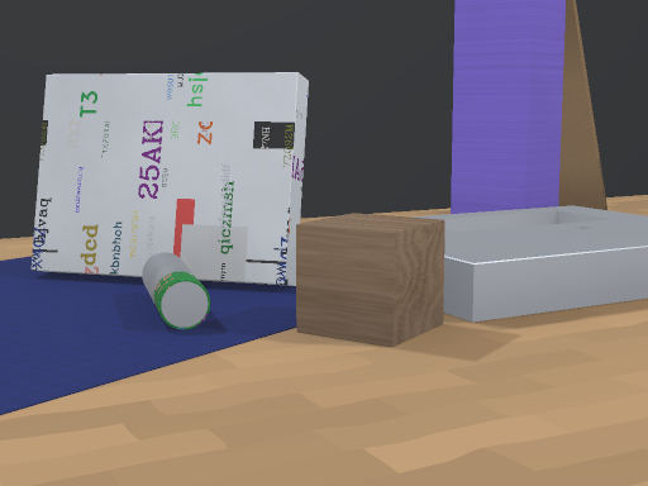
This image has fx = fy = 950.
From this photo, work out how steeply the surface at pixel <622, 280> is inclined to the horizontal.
about 90 degrees
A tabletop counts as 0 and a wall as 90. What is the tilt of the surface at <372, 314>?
about 90 degrees
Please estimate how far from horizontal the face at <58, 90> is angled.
about 77 degrees
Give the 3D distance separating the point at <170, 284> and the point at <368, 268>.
about 0.082 m
